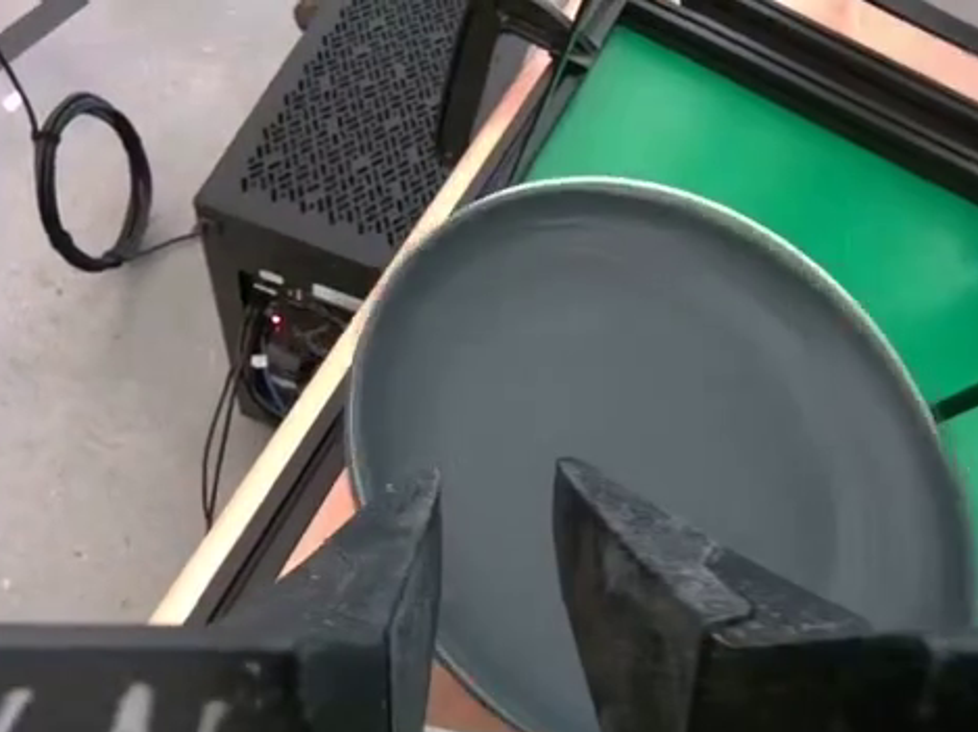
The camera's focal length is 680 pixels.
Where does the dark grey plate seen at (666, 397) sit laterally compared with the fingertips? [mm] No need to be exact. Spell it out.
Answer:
right by fifty-six millimetres
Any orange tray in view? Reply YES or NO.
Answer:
NO
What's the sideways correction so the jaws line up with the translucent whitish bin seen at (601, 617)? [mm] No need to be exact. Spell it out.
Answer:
no translucent whitish bin in view
